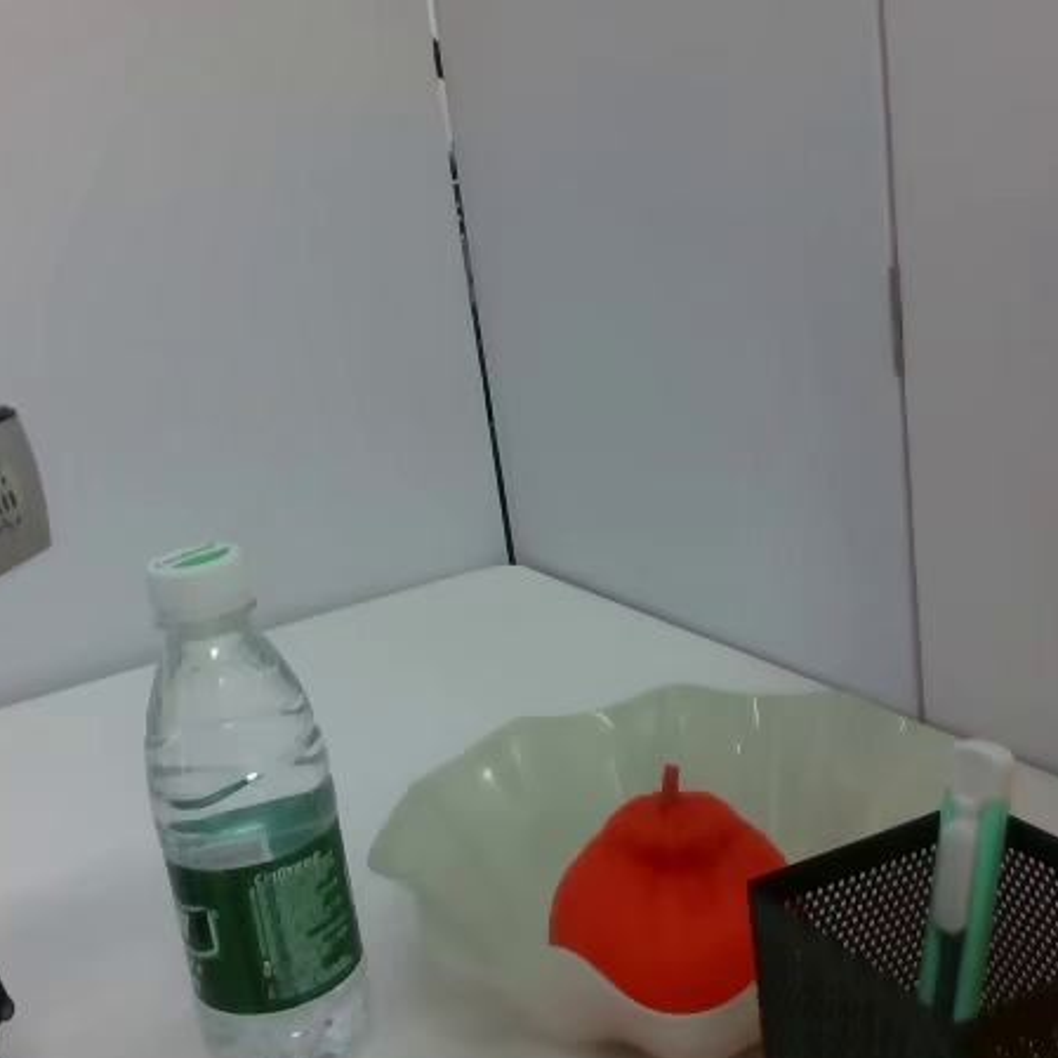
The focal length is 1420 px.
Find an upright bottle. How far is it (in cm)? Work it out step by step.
Position in the image: (248, 828)
Edges: (155, 830), (333, 795)
Size in the image = √((333 − 155)² + (830 − 795)²) = 181 px
True size ≈ 5.8 cm
Depth = focal length × true size / size in the image = 1420 × 5.8 / 181 = 45.5 cm
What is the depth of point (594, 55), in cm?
76.0
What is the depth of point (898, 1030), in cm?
30.0
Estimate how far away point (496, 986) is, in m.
0.452
